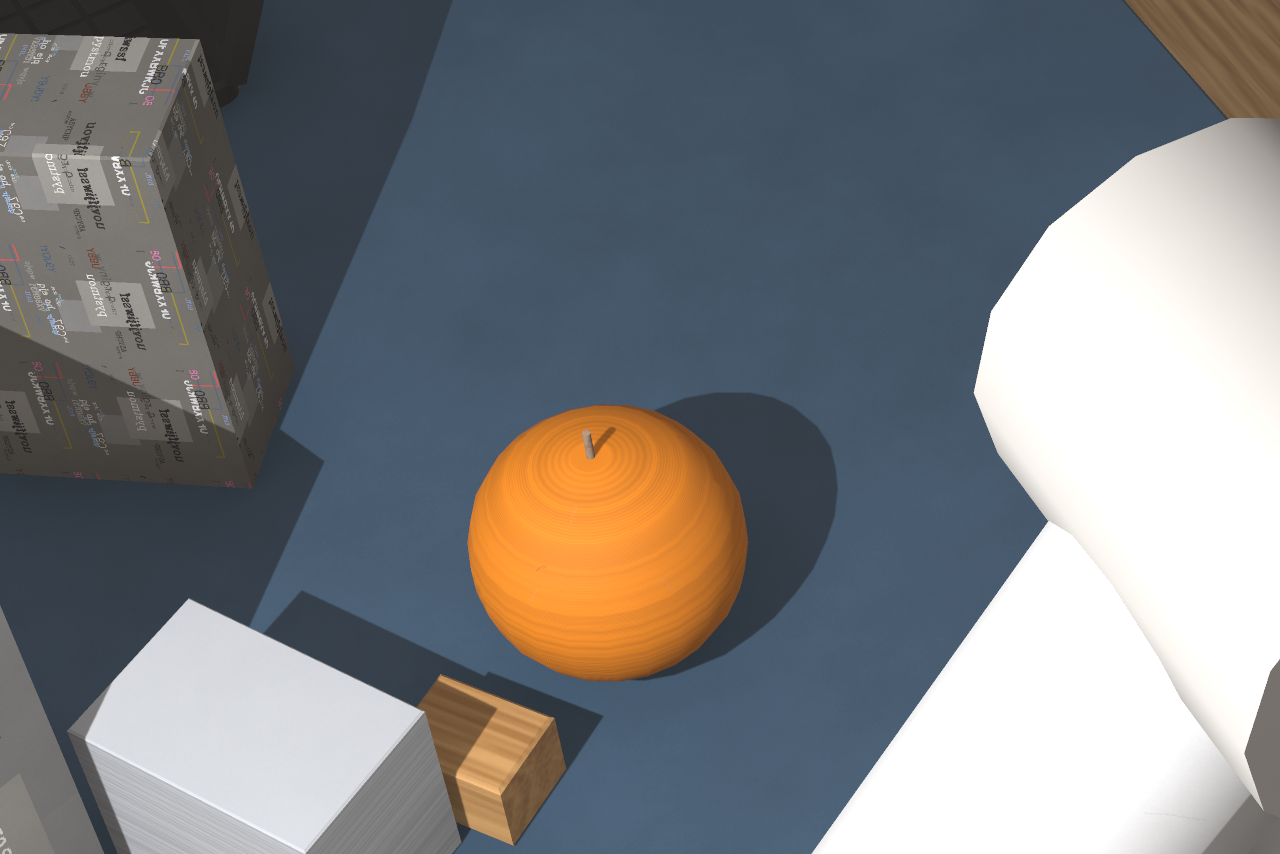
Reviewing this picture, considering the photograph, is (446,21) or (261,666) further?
(446,21)

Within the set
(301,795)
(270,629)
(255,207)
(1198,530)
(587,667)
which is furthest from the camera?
(255,207)

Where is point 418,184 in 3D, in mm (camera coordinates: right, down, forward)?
(-78, -86, 1143)

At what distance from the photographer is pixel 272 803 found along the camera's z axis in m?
0.885

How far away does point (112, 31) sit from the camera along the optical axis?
47.30 inches

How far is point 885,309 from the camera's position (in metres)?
1.073

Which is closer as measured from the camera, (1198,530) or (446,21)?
(1198,530)

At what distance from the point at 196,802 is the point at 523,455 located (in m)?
0.142

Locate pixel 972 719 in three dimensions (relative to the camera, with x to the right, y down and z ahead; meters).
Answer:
(0.061, 0.054, 0.599)

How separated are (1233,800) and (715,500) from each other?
0.377m

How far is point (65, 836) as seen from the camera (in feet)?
2.998

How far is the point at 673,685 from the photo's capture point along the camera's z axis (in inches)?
38.47

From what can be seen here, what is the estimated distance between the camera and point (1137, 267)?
561mm

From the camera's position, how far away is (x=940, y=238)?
43.02 inches

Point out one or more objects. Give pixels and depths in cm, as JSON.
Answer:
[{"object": "block", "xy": [492, 756], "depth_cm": 93.3}]

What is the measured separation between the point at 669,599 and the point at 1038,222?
0.770ft

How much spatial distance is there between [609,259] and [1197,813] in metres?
0.550

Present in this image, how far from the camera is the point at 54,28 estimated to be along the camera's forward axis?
3.960 feet
